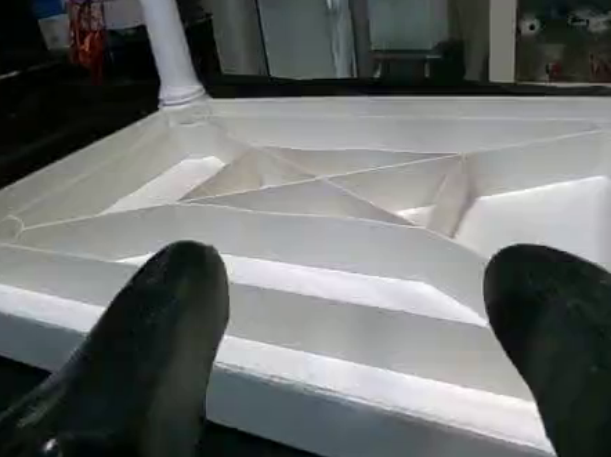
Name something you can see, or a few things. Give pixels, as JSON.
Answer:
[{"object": "ribbed underside", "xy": [436, 220]}]

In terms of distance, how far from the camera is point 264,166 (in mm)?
479

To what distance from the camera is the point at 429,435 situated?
0.19m

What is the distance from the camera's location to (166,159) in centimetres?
56.3

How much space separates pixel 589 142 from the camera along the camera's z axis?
388mm

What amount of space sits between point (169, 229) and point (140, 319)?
29.2cm

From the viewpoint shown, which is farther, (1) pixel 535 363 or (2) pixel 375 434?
(2) pixel 375 434

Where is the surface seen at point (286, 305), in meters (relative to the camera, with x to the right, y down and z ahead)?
(-0.009, 0.034, 0.240)

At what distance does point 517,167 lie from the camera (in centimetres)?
40.0

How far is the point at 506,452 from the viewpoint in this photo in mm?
181

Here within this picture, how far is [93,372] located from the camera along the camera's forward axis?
0.07 meters

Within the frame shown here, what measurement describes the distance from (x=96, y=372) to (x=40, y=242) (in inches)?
13.84

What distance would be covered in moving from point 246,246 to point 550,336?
0.891 feet

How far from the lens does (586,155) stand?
1.282 feet

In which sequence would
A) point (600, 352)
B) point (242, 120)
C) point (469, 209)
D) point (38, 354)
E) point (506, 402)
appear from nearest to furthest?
point (600, 352), point (506, 402), point (38, 354), point (469, 209), point (242, 120)

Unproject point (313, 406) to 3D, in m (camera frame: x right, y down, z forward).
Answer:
(0.003, 0.071, 0.215)

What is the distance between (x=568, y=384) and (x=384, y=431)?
13.4 centimetres

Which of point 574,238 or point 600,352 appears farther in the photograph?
point 574,238
